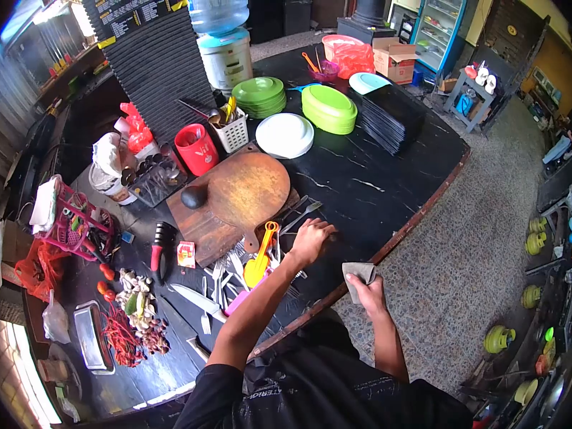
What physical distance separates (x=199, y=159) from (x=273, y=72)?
29.22 inches

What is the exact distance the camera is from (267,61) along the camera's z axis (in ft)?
3.576

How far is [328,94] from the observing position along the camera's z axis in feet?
2.419

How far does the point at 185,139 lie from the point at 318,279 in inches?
25.44

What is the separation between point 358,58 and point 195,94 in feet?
2.689

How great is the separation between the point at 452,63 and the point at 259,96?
3044mm

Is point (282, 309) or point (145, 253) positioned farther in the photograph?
point (145, 253)

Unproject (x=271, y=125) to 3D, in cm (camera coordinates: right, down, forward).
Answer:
(-5.2, -32.0, 74.4)

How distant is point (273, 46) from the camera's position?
258.6 centimetres

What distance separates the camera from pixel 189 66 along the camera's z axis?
51.1cm

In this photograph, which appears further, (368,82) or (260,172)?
(368,82)

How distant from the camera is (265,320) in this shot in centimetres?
40.7

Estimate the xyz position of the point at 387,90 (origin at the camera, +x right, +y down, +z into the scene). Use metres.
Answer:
(0.405, -0.494, 0.708)

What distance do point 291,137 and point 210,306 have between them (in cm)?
61.4

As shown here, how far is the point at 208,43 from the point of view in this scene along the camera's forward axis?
2.298 feet

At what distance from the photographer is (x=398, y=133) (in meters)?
0.661

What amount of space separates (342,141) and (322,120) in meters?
0.114

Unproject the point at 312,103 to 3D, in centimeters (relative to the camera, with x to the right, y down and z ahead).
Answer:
(10.3, -43.1, 77.5)

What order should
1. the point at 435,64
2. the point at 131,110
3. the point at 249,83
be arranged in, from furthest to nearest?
the point at 435,64 → the point at 249,83 → the point at 131,110

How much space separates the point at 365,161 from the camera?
0.752m

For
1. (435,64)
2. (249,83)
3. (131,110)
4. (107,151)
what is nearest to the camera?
(107,151)

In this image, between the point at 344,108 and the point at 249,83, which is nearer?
the point at 344,108

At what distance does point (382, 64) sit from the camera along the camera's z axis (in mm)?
1927
